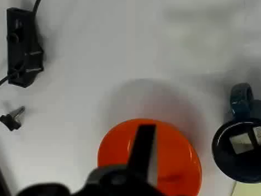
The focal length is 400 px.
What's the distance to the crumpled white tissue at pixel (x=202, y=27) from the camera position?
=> 57.7cm.
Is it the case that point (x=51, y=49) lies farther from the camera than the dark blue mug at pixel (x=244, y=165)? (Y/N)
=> Y.
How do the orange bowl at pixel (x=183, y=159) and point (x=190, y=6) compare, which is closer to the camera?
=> Point (x=190, y=6).
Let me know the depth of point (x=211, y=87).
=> 60.9cm.
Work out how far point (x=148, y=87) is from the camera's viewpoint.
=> 64.5cm.
